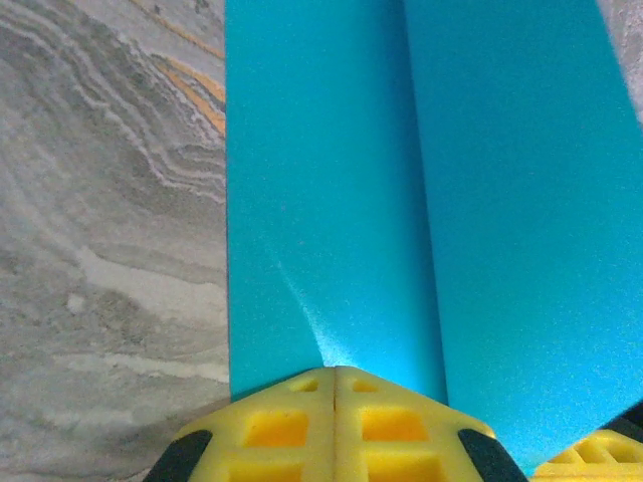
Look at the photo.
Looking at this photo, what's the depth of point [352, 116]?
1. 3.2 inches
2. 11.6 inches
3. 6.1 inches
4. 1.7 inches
1. 3.2 inches
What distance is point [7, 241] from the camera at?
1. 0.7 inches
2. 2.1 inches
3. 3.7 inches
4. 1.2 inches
2. 2.1 inches
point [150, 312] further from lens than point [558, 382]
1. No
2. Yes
1. No
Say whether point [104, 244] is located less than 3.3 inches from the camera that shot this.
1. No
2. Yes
2. Yes
